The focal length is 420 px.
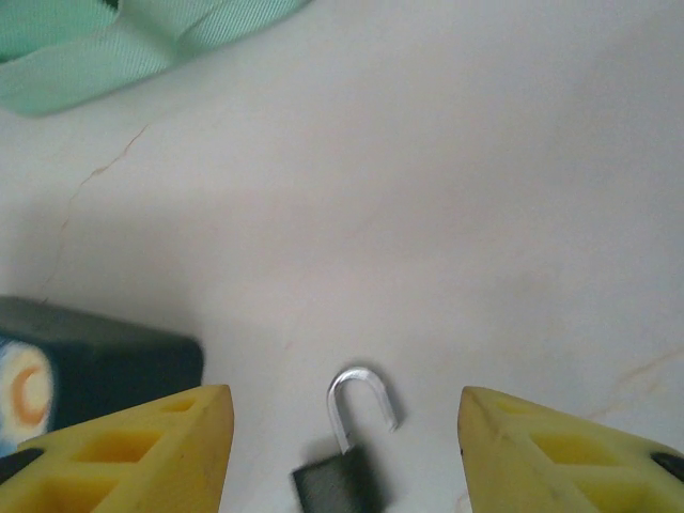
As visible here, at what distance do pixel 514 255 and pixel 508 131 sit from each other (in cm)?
4.9

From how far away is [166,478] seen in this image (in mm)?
62

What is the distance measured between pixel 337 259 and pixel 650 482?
0.14 metres

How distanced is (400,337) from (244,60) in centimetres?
16.0

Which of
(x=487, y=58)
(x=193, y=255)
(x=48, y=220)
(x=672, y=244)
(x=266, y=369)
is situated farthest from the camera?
(x=48, y=220)

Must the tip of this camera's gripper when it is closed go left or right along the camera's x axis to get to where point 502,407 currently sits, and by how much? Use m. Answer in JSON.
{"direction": "right", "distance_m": 0.030}

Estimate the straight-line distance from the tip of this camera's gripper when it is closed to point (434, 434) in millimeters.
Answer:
83

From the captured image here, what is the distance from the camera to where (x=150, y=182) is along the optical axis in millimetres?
233

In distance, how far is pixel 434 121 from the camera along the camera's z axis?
0.572 ft

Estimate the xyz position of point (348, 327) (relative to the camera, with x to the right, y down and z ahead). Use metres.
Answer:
(0.004, 0.030, 0.179)

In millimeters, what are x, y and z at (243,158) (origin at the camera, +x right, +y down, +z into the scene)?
(-49, -49, 210)

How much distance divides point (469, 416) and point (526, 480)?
2.4cm

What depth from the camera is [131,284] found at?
230 millimetres

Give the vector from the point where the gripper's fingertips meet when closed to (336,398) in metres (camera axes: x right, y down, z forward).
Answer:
(-0.003, 0.026, 0.084)

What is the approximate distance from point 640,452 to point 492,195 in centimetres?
11.3

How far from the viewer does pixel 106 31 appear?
17.5 cm

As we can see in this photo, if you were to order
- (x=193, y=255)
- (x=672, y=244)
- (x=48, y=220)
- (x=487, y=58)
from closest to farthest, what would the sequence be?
(x=672, y=244)
(x=487, y=58)
(x=193, y=255)
(x=48, y=220)

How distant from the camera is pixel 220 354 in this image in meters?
0.20

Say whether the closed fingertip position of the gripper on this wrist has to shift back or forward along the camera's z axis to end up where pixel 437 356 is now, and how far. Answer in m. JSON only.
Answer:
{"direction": "forward", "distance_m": 0.070}

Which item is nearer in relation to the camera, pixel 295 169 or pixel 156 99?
pixel 295 169

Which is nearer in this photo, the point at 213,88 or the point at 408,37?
the point at 408,37

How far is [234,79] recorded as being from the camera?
0.22 metres

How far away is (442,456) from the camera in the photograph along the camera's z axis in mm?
159

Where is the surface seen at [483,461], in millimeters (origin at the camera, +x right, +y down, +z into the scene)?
(27, 39, 79)

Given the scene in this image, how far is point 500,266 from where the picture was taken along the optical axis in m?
0.16

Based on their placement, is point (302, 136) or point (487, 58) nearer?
point (487, 58)

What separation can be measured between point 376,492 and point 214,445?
0.356ft
